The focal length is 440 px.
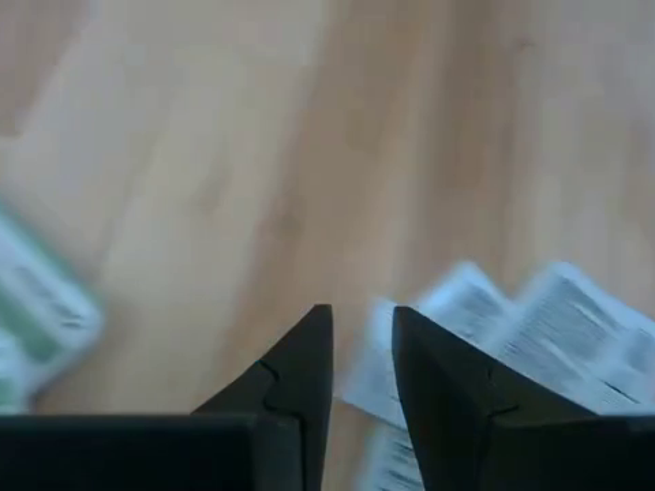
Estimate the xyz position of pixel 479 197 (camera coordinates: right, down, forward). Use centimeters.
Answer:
(5.1, -1.6, 15.1)

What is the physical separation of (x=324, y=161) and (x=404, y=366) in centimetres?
8.1

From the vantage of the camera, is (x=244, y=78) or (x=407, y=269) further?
(x=244, y=78)

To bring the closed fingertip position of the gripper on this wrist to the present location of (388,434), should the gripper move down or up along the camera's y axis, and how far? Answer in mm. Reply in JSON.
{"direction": "down", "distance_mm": 33}

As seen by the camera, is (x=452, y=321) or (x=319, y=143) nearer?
(x=452, y=321)

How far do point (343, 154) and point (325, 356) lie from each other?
0.089 meters

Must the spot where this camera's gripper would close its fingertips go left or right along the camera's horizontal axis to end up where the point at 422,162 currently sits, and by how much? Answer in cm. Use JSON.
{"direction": "right", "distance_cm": 2.4}

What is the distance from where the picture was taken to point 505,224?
0.148 metres

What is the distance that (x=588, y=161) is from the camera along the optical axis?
0.158m

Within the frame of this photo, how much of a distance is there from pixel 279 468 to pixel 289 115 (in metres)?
0.134

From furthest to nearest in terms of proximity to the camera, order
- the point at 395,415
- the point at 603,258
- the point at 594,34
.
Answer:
the point at 594,34 > the point at 603,258 > the point at 395,415

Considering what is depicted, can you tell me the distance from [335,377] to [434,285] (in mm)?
42

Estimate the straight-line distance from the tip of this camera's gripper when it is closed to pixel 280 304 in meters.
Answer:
0.034

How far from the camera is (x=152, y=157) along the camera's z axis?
149mm

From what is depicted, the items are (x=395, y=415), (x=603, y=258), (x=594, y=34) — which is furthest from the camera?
(x=594, y=34)

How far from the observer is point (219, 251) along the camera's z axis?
139mm

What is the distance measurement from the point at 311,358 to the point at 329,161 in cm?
9.0

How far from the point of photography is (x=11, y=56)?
15.9 cm

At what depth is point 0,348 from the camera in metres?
0.113

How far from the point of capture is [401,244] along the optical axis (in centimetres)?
14.3

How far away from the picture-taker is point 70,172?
14.5 centimetres

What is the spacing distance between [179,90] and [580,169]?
14.5 cm

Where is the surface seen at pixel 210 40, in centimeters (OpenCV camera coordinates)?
(-4.4, -7.8, 16.7)

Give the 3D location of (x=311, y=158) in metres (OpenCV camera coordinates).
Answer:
(-0.005, -0.030, 0.152)

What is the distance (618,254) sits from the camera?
0.479 ft

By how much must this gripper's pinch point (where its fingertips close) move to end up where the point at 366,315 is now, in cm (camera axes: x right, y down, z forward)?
(0.3, 0.3, 2.5)

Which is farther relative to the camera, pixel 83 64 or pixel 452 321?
pixel 83 64
